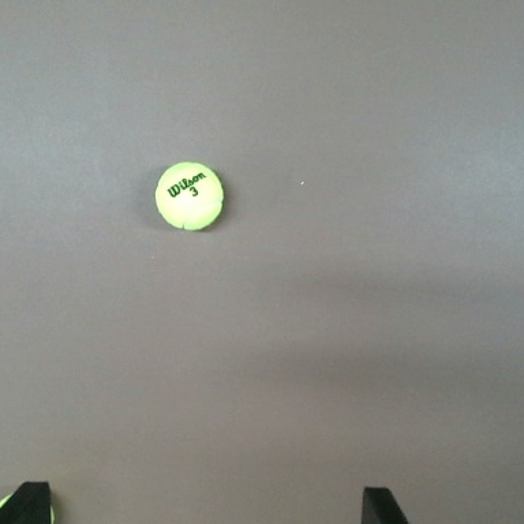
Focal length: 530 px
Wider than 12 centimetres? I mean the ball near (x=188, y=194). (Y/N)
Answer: N
